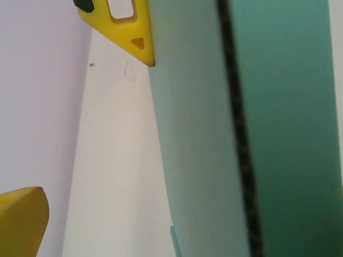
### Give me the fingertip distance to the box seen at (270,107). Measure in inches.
Around 2.1in, I'd say.

